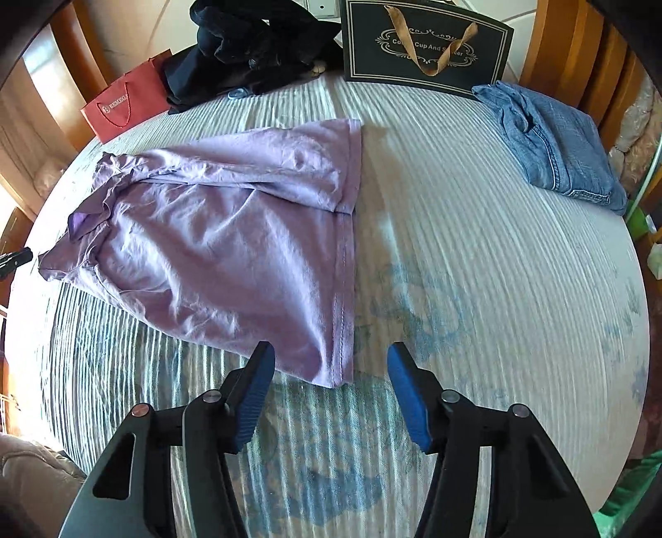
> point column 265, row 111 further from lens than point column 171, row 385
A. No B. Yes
B
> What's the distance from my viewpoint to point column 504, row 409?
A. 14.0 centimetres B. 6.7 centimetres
A
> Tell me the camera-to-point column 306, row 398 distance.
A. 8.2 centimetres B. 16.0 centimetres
B
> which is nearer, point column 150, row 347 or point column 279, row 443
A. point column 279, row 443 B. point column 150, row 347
A
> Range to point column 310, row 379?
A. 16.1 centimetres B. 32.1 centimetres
A
